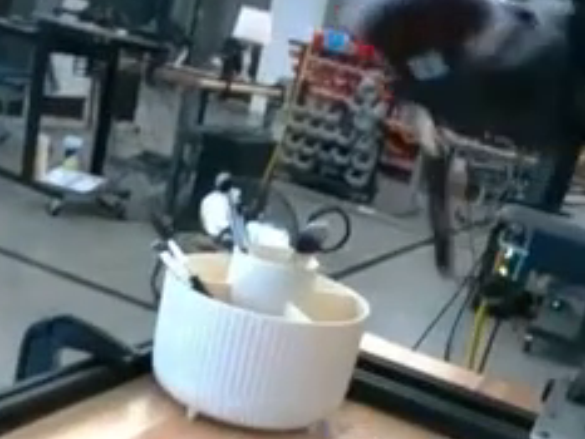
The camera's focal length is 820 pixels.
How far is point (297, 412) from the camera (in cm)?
56.6
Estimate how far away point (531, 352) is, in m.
3.805
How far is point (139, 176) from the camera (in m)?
4.987
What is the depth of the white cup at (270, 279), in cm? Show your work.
Real span ≈ 5.7 cm
Endpoints: (230, 274), (312, 286)
Span in the image = √((312 − 230)² + (286 − 274)²) = 83 px
Depth = focal length × real span ÷ span in the image = 820 × 5.7 ÷ 83 = 56.3 cm
